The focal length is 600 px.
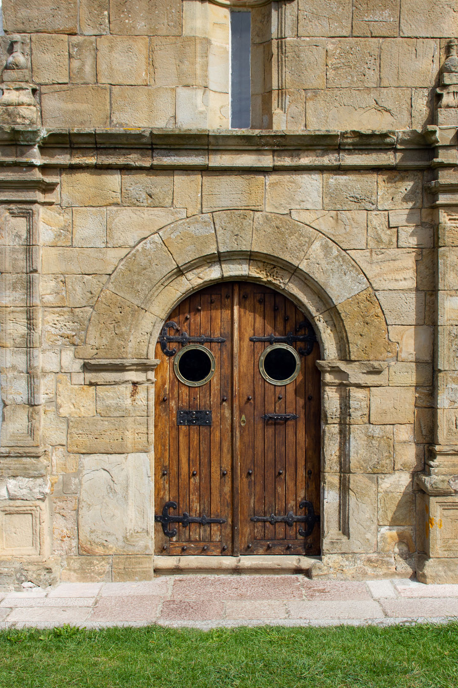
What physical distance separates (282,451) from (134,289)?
1641mm

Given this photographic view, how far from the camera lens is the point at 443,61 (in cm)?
424

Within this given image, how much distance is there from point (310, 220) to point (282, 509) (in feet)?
7.14

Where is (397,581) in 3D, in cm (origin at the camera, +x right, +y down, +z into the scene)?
(120, 169, 432)

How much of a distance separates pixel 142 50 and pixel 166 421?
107 inches

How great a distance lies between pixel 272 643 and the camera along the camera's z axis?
3.53 metres

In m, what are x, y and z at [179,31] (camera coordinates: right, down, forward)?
(-0.36, -2.26, 4.23)

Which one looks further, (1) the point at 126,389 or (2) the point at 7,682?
(1) the point at 126,389

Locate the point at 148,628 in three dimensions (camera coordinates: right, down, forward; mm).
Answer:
(-481, 1702, 3672)

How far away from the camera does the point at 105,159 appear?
4.24 m

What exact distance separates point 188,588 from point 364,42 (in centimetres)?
409

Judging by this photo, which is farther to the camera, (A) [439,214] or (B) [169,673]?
(A) [439,214]

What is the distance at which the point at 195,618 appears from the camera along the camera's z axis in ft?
12.6

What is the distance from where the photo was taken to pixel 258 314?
4.51 m

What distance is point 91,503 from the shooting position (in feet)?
14.4

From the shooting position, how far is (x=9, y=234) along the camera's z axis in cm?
425

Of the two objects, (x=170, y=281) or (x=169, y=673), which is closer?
(x=169, y=673)

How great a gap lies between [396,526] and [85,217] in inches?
126

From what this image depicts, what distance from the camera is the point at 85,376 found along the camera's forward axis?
14.3ft

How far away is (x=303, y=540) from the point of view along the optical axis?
458cm

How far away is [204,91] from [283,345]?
1.97 metres
